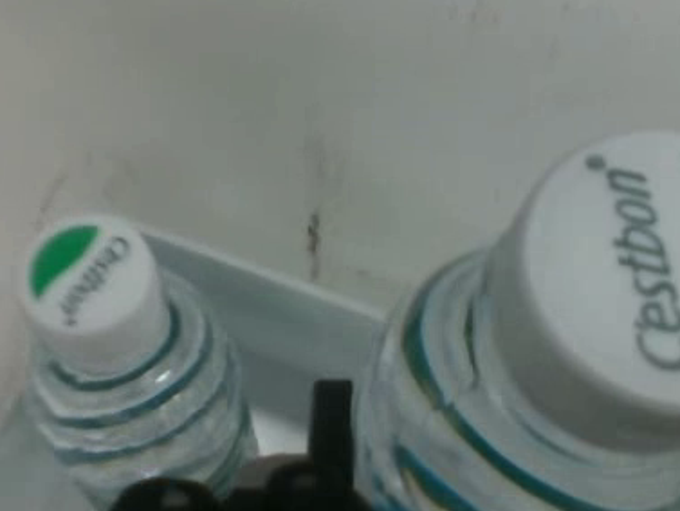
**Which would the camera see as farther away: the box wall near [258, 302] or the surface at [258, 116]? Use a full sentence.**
Of the box wall near [258, 302] and the surface at [258, 116], the one farther from the camera is the surface at [258, 116].

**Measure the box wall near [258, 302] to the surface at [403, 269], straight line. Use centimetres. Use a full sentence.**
The 3D distance between the box wall near [258, 302] and the surface at [403, 269] comes to 7.9 centimetres.

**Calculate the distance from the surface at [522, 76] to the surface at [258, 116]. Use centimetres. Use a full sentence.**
A straight line from the surface at [522, 76] to the surface at [258, 116] would be 12.1 centimetres long.

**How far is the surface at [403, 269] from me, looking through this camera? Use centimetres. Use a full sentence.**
From the lens, the surface at [403, 269] is about 45.4 centimetres away.

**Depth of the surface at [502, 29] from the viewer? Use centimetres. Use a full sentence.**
The surface at [502, 29] appears at a camera distance of 50.8 centimetres.

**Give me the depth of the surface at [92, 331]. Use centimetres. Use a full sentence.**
In camera coordinates, the surface at [92, 331] has a depth of 24.1 centimetres.

